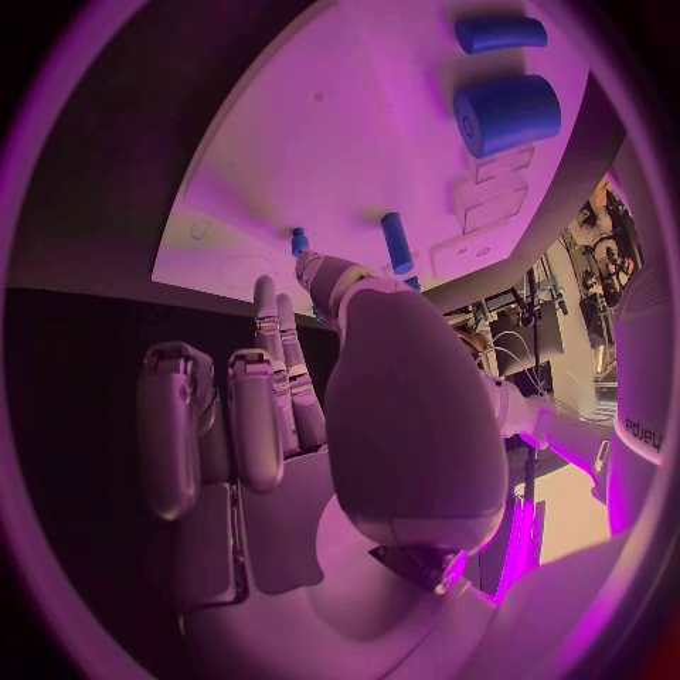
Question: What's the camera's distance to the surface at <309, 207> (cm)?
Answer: 12.7 centimetres.

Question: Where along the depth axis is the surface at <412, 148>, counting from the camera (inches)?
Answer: 3.7 inches.

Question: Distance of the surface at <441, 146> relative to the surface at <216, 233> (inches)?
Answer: 6.6 inches.

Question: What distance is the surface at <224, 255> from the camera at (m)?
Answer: 0.146 metres.

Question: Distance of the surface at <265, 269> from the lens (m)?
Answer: 0.185 metres.

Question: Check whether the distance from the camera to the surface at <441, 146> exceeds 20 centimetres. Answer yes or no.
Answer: No.

